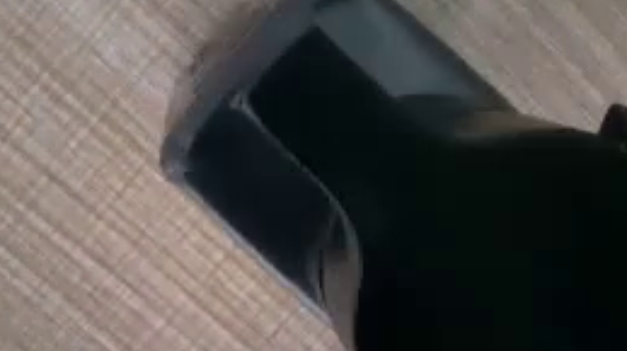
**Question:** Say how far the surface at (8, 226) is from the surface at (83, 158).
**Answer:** About 2.5cm

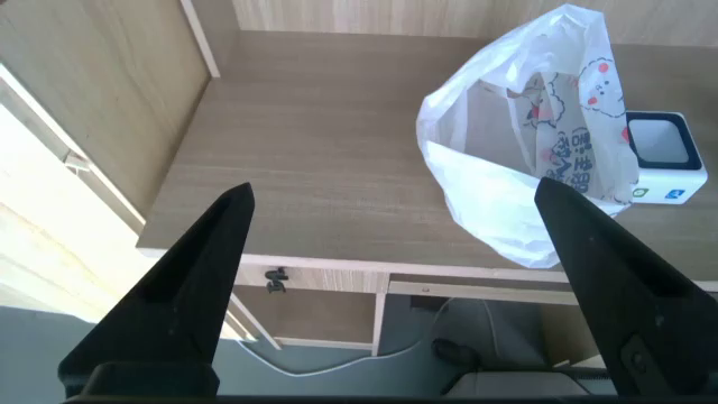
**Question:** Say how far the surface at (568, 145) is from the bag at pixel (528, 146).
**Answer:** About 5.1cm

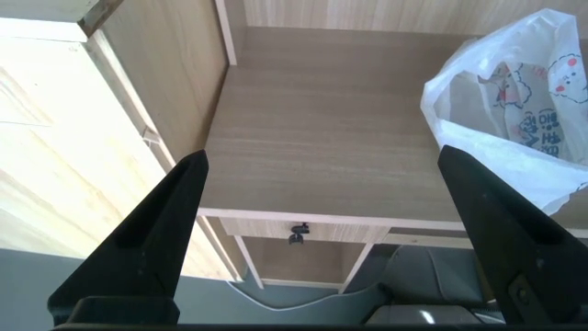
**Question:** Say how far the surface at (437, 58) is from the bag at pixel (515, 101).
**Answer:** About 18.2cm

